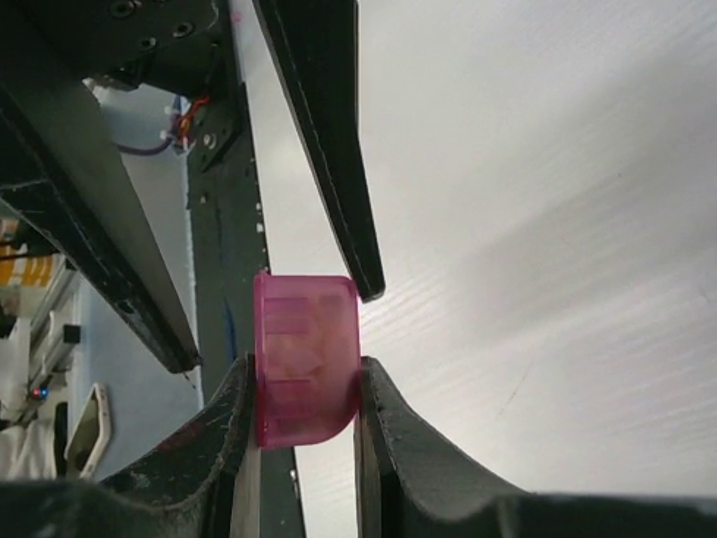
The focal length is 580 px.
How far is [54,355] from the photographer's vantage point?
0.835 meters

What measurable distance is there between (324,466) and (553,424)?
15.7cm

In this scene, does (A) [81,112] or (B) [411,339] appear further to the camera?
(B) [411,339]

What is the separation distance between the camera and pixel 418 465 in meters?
0.081

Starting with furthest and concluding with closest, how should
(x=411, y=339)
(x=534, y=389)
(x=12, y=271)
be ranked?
(x=12, y=271)
(x=411, y=339)
(x=534, y=389)

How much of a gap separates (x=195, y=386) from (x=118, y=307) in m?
0.393

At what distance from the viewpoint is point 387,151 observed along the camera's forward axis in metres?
0.335

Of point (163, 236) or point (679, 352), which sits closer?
point (679, 352)

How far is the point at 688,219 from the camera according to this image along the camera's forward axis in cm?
20.3

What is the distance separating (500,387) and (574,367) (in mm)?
36

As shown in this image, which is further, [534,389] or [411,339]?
[411,339]

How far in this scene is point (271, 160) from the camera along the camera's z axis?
445 millimetres

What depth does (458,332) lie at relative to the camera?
10.83 inches

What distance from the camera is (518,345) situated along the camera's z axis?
0.248 metres

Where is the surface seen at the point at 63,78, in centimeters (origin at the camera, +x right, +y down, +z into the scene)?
(-6.3, -4.1, 12.1)

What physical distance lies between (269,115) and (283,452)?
258mm

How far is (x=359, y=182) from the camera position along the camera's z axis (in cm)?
11.4

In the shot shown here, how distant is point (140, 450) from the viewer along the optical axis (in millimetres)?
569

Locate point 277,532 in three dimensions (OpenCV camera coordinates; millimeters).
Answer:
(-53, 172, 363)

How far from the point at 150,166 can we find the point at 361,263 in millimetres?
609

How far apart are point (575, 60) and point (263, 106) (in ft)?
0.922

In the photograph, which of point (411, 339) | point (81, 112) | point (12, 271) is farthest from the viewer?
point (12, 271)

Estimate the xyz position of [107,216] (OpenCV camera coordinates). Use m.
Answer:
(-0.048, -0.010, 0.109)
